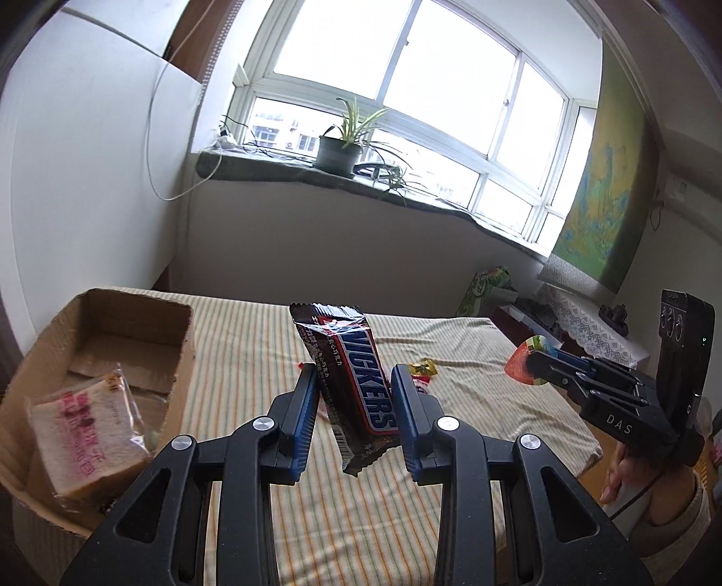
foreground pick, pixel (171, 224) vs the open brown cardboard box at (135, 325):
open brown cardboard box at (135, 325)
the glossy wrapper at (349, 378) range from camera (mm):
106
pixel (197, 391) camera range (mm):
247
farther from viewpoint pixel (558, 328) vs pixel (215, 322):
pixel (558, 328)
